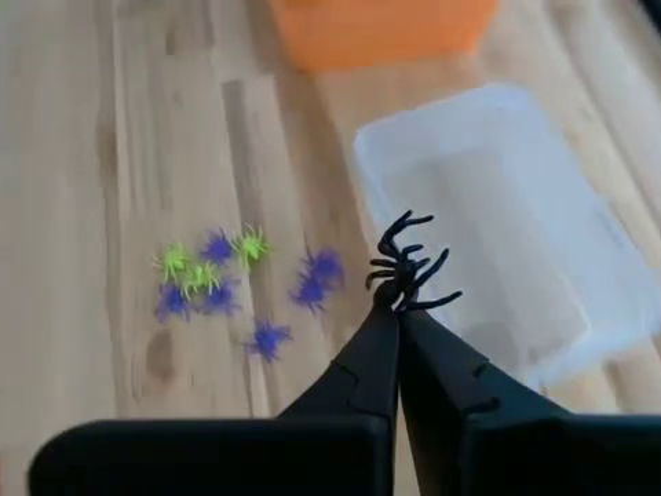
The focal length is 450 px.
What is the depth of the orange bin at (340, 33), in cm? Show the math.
Real span ≈ 16.9 cm
Edges: (281, 35), (478, 35)
Span in pixels = 478 - 281 = 197 px
Depth = focal length * real span / span in pixels = 450 * 16.9 / 197 = 38.6 cm
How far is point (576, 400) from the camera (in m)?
0.292
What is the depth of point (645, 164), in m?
0.363
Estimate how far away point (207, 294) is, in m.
0.311
